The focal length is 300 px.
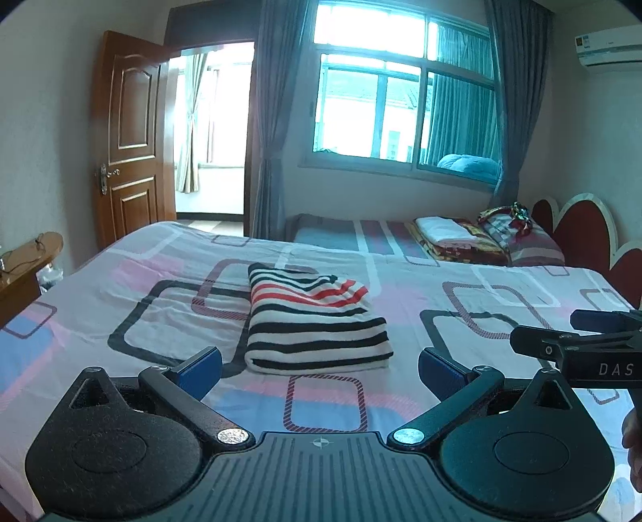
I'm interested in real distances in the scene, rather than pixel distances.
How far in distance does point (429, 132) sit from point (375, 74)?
695 mm

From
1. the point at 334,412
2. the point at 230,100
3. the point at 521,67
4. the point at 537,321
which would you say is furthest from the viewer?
the point at 230,100

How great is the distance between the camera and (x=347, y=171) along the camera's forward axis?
2180 mm

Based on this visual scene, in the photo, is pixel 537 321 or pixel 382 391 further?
pixel 537 321

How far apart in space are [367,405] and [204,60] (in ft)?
13.765

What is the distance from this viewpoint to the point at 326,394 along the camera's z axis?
0.408 metres

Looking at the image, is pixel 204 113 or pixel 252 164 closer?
pixel 252 164

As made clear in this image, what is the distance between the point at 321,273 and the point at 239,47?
2225 mm

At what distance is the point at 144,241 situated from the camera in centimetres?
73.4

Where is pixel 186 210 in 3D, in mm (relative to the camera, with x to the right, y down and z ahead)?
(-1786, -910, 3548)

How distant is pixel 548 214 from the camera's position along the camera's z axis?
76.14 inches

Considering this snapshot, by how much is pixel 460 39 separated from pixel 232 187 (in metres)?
3.130

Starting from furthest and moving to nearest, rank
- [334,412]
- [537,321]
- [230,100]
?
[230,100] > [537,321] > [334,412]

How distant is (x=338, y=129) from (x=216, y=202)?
214.8 centimetres

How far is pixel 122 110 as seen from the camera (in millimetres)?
1424

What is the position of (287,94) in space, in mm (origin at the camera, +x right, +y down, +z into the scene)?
(-254, -1309, 1812)

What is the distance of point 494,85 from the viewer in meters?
1.794

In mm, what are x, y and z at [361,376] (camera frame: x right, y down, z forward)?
(60, 149, 446)

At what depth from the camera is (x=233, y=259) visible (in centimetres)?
75.6

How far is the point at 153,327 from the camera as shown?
0.479 metres

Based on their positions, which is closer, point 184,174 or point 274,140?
point 274,140

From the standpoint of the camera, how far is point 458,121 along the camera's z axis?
2.185m

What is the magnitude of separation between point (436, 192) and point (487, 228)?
0.522 m
